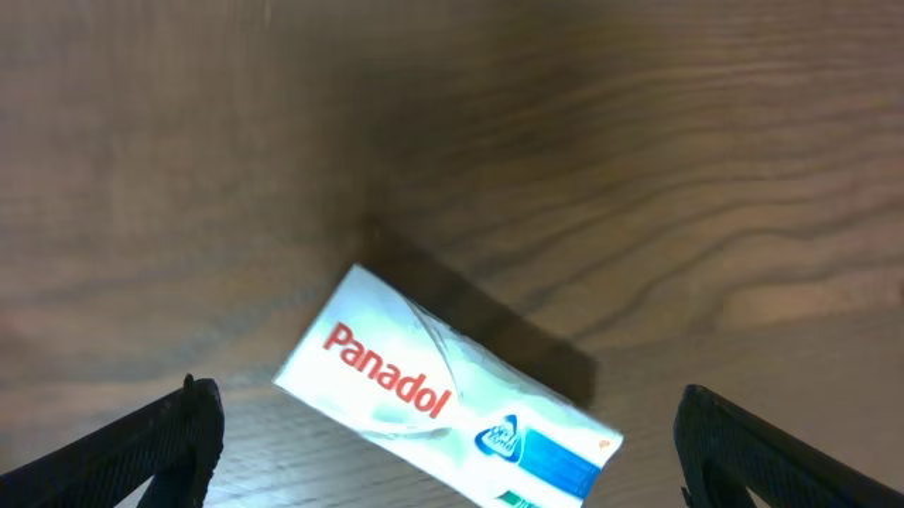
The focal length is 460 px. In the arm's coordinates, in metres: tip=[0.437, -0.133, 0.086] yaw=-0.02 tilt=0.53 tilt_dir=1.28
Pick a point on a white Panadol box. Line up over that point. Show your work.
White Panadol box: pixel (384, 369)
Where the gripper would land: (419, 367)
Offset right in the picture ≈ -0.012 m
Offset up in the picture ≈ 0.000 m
Picture right, in the arm's axes = (cos(yaw), sin(yaw)) = (cos(-0.02), sin(-0.02)) = (1.000, -0.020)
Picture up, in the arm's axes = (-sin(yaw), cos(yaw)) = (0.020, 1.000)
Move = offset right * picture right + offset up * picture up = -0.012 * (1.000, -0.020) + 0.000 * (0.020, 1.000) = (-0.012, 0.000) m
Target = tip + move = (0.437, -0.133) + (-0.012, 0.000) = (0.425, -0.133) m
Length of the move = sqrt((-0.012)^2 + 0.000^2) = 0.012 m
Lined up to begin with (within 0.02 m)? 0.012 < 0.02, so yes
